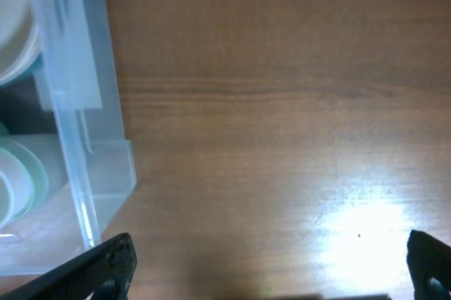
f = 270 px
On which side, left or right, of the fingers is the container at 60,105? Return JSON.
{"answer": "left"}
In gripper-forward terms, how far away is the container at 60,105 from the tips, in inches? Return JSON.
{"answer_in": 4.9}
